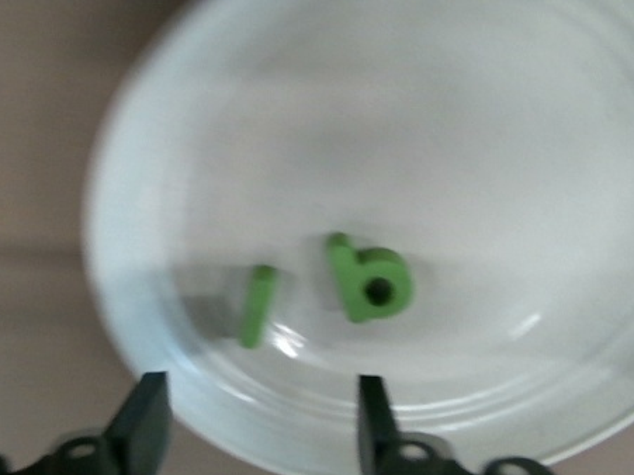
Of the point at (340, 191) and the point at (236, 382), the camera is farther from the point at (236, 382).
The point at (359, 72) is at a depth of 152 millimetres.
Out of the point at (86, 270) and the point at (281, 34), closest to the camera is the point at (281, 34).
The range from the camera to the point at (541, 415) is 210 millimetres.
